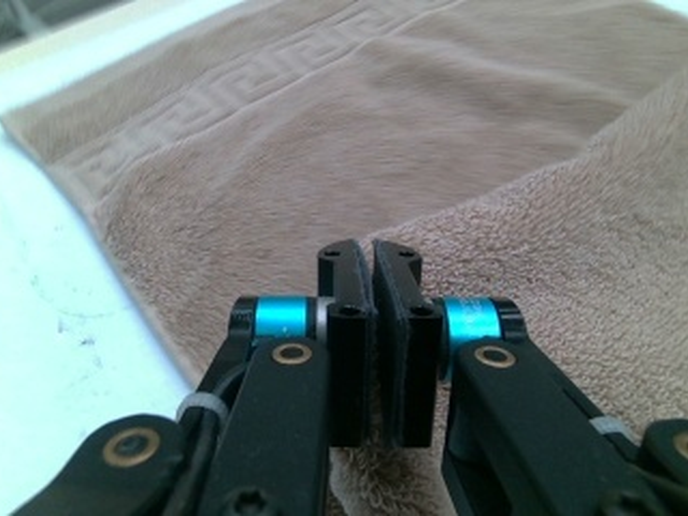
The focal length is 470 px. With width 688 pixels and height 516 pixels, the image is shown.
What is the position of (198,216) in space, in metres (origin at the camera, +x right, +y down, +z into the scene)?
(-0.067, -0.019, 0.213)

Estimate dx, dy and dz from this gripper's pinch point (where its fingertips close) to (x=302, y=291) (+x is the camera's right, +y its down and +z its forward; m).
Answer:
(-0.021, 0.006, 0.075)

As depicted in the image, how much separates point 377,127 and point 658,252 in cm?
13.7

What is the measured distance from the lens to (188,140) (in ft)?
0.80

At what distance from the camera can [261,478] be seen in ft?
0.16

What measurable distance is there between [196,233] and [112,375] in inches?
2.74

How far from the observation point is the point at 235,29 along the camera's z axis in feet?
1.00

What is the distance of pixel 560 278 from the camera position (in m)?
0.17

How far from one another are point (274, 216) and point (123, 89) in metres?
0.14

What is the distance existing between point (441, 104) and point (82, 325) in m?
0.21

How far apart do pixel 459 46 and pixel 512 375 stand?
0.876 feet

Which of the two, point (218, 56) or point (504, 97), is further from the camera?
point (218, 56)

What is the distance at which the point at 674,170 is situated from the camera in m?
0.20

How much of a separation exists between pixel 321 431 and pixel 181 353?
13.2 cm

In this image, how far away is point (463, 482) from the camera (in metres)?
0.07

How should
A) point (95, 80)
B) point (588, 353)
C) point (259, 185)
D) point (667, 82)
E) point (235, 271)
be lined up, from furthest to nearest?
point (95, 80), point (667, 82), point (259, 185), point (235, 271), point (588, 353)

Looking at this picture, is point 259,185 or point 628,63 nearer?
point 259,185

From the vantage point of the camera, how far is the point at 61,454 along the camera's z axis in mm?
154

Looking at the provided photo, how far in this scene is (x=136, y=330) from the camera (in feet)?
0.59

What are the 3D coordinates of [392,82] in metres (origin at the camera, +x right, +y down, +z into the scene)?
(0.027, -0.100, 0.267)

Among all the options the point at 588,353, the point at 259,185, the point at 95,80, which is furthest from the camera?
the point at 95,80

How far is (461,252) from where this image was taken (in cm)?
17.5

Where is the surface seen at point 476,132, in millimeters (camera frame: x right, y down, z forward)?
(67, -64, 242)

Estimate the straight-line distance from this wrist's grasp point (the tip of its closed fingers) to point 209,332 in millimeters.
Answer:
89

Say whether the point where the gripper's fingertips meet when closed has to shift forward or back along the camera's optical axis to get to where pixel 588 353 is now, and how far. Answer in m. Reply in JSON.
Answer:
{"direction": "forward", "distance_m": 0.046}

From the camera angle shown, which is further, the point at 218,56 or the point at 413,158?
the point at 218,56

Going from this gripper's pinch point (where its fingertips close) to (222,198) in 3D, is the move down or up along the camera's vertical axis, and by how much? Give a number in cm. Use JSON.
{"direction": "up", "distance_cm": 3.6}
